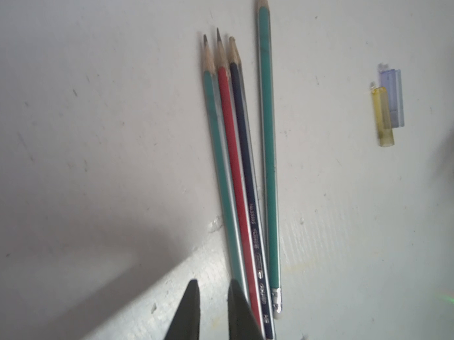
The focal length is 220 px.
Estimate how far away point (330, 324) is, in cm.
17.5
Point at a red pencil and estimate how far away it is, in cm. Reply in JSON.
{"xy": [222, 64], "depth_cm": 11.9}
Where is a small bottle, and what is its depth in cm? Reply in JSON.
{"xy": [379, 93], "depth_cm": 19.3}
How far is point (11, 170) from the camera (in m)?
0.080
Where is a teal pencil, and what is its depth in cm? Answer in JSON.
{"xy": [261, 1], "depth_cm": 12.8}
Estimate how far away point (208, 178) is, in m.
0.119
